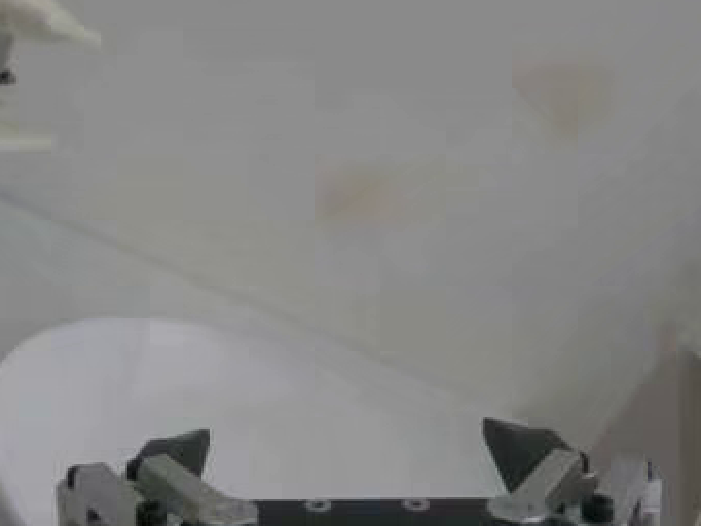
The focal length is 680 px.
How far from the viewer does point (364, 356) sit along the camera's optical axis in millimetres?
708

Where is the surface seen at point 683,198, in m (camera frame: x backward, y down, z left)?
(-0.724, -0.067, -0.347)

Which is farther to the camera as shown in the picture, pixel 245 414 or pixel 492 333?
pixel 492 333

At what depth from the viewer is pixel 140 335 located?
1.438 ft

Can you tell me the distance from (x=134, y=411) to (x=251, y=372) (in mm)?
116

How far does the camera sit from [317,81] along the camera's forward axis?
66.4cm

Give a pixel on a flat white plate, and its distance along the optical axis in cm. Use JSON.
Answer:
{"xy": [276, 405], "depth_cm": 46.8}

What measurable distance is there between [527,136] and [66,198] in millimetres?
464

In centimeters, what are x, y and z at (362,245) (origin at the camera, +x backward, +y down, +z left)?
(-70.0, -1.8, -1.2)

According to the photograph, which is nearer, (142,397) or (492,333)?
(142,397)

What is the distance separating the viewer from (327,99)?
66.8cm

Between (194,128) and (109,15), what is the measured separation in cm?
13.3

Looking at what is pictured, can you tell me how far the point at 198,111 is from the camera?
0.657 metres

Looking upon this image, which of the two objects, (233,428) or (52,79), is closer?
(233,428)

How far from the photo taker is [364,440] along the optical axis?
1.576ft

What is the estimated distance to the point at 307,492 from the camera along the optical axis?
382mm

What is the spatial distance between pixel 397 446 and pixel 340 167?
0.297 m

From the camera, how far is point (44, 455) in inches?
11.60
